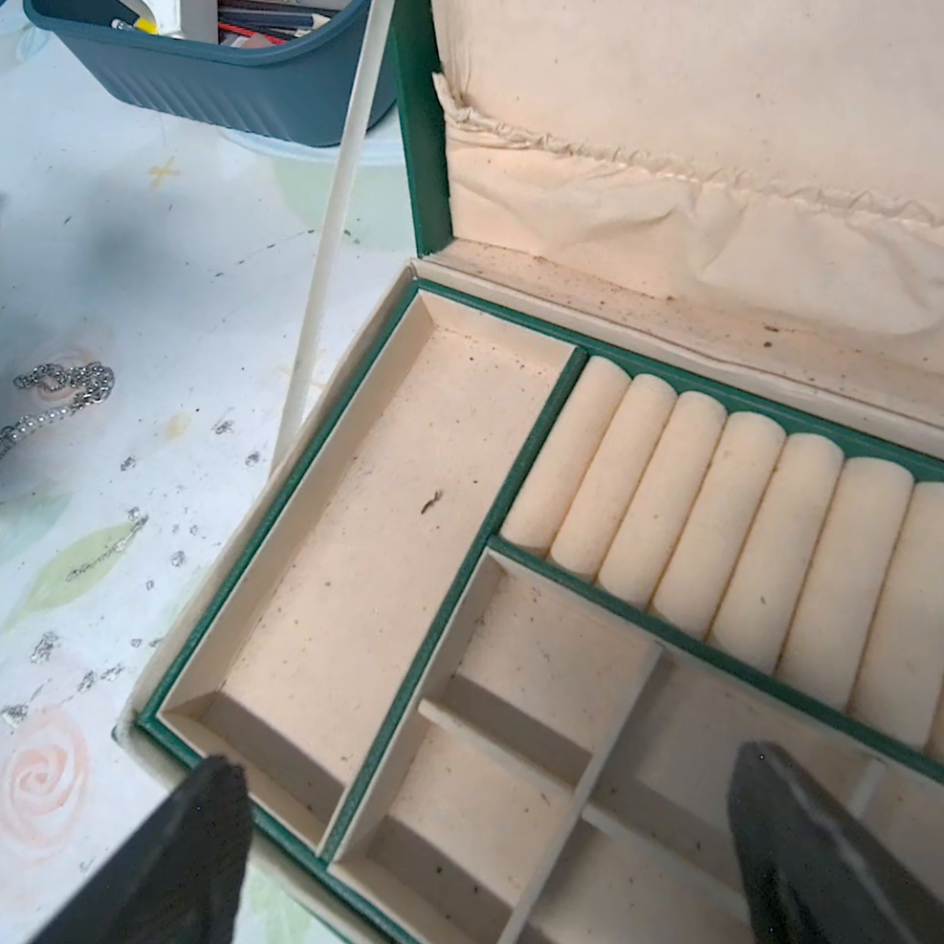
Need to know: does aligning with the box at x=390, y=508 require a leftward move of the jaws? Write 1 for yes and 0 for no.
1
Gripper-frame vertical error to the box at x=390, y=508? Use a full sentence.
For the arm to point straight at the box at x=390, y=508, its up/down shift in the gripper's frame is 3.3 cm down.
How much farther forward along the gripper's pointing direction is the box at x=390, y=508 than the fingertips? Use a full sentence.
To be level with the box at x=390, y=508, the gripper must still advance 11.0 cm.
